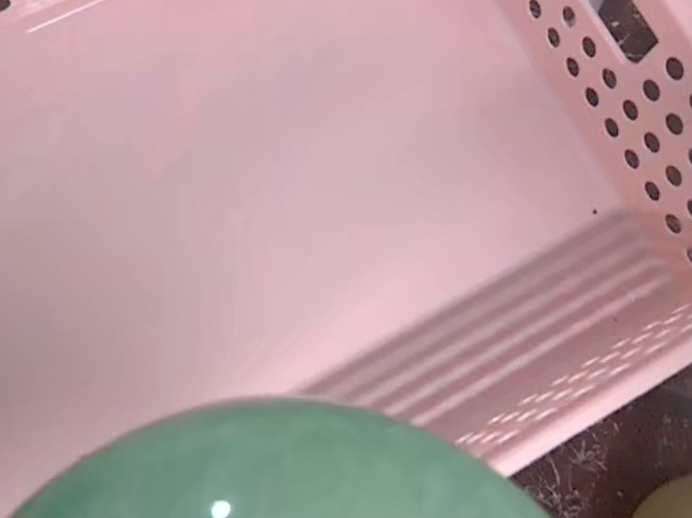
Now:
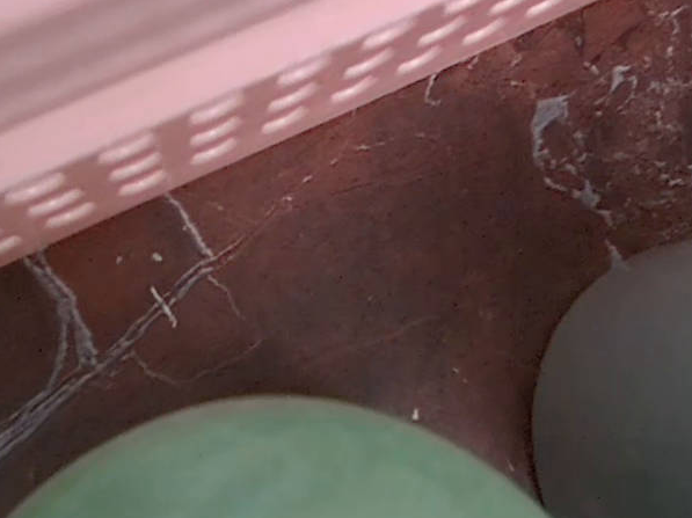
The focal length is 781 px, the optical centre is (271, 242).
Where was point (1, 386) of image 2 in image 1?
out of view
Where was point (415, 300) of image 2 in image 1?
out of view
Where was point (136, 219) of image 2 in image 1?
out of view
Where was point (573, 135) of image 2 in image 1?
out of view
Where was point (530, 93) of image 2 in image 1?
hidden
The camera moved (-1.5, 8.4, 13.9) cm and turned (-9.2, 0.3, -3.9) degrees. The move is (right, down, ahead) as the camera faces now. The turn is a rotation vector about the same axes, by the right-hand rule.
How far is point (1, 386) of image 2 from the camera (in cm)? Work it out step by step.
Same point in image 1: out of view, so can't triangulate
Estimated depth ≈ 16.3 cm
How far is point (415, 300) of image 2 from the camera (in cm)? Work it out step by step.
Same point in image 1: out of view, so can't triangulate
Estimated depth ≈ 17.2 cm
